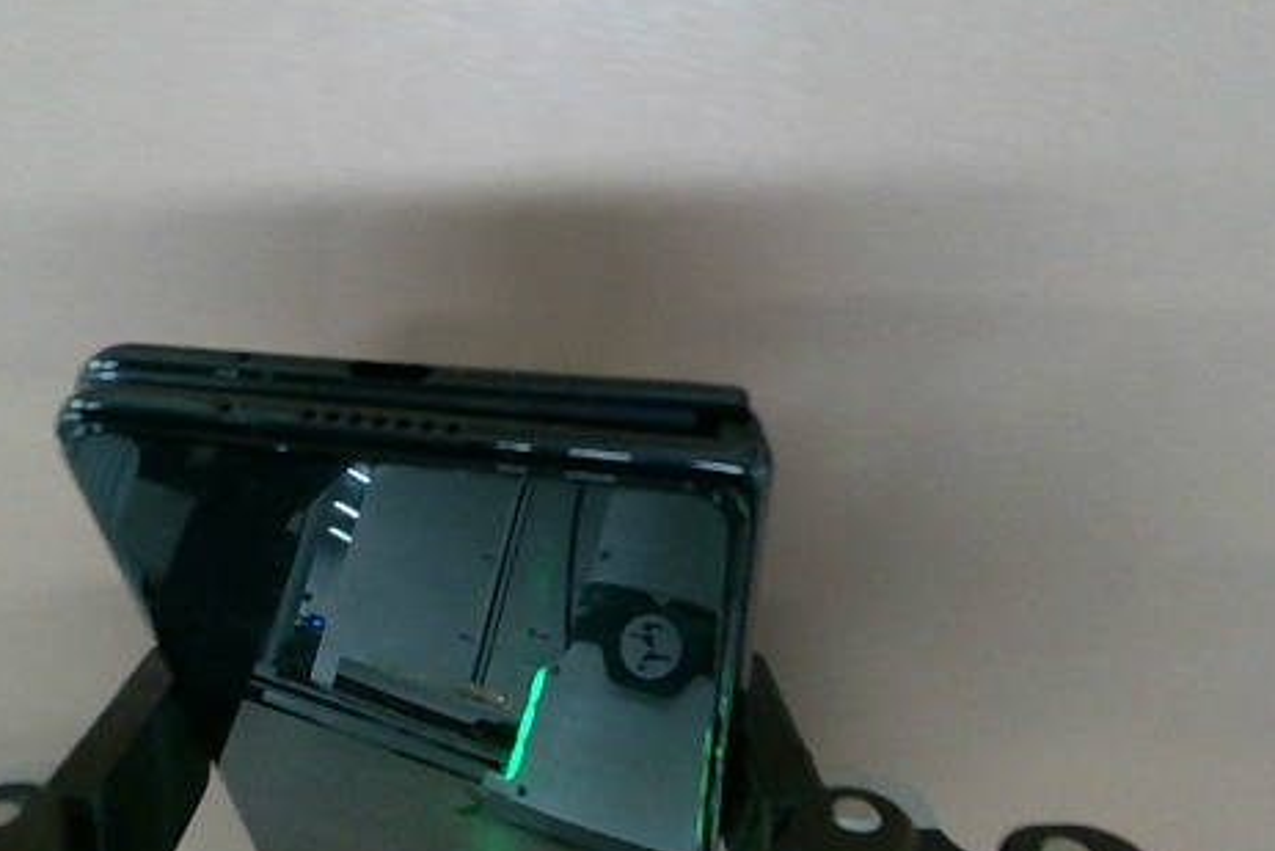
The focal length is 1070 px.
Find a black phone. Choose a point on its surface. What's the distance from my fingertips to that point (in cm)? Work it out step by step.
Where the fingertips would meet: pixel (456, 690), depth ≈ 16.4 cm
Black phone: pixel (433, 579), depth ≈ 11.1 cm
Ahead = object depth − fingertip depth = 11.1 − 16.4 = -5.3 cm
Right of the fingertips ≈ 0.1 cm
Down from the fingertips ≈ -3.2 cm
Distance = √(ahead² + right² + down²) = √((-5.3)² + 0.1² + (-3.2)²) = 6.2 cm
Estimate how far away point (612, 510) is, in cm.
10.2
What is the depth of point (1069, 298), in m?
0.176
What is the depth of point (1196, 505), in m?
0.181
